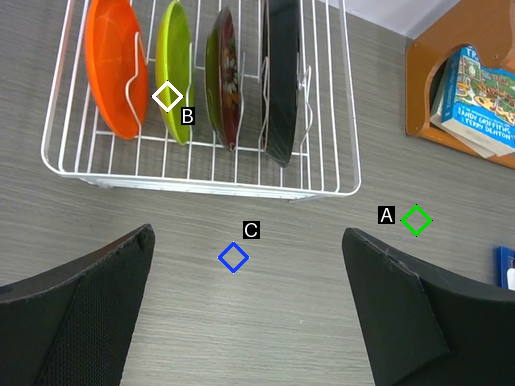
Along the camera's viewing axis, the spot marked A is 49.4 centimeters out.
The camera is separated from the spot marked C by 39.8 centimeters.
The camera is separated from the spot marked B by 28.4 centimeters.
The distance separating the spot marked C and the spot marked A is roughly 29.9 centimeters.
